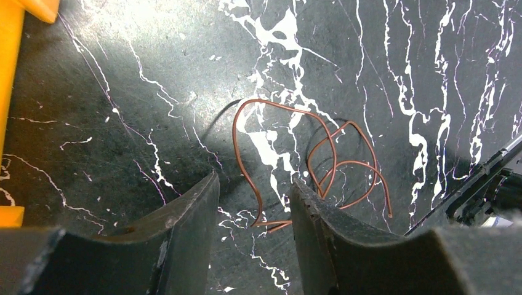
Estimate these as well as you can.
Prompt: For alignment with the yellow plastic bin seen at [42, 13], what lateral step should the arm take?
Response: Laterally, the yellow plastic bin lies away from the gripper tips by 72 millimeters to the left.

